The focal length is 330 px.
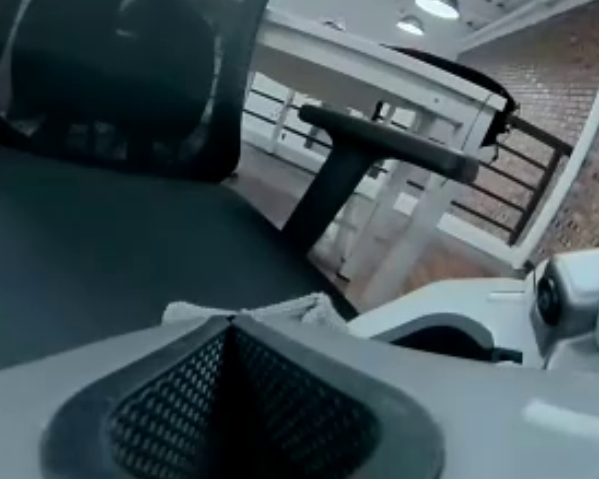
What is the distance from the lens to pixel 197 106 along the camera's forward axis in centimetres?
48.9

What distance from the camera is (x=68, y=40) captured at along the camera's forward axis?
13.33 inches

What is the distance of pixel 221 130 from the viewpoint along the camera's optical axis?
529 millimetres

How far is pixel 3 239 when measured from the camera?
0.684ft

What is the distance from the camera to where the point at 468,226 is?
2.61 metres

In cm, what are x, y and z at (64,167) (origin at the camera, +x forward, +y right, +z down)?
(38.0, -32.8, -9.0)

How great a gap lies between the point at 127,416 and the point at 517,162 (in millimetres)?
3161

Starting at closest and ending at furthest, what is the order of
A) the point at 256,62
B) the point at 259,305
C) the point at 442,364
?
1. the point at 442,364
2. the point at 259,305
3. the point at 256,62

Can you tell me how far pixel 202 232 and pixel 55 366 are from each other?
0.31 metres

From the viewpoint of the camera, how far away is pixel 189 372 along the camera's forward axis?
0.09 metres

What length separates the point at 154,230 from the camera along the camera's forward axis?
342 millimetres

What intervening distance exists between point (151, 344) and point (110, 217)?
291 mm

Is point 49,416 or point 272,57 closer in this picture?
point 49,416

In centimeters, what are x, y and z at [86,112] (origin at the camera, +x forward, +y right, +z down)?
(40.1, -31.8, -18.3)

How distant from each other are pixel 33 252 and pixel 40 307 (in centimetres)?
6.4

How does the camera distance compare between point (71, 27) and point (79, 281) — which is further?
point (71, 27)

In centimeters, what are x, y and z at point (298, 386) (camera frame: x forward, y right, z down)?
(8.8, 0.1, 3.9)

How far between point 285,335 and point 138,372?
0.145ft

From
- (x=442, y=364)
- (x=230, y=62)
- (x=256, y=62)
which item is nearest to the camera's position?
(x=442, y=364)

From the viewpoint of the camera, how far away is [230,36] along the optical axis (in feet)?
1.57

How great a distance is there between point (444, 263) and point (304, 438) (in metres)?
2.08

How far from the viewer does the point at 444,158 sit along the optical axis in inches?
11.20

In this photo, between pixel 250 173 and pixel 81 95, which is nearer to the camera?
pixel 81 95
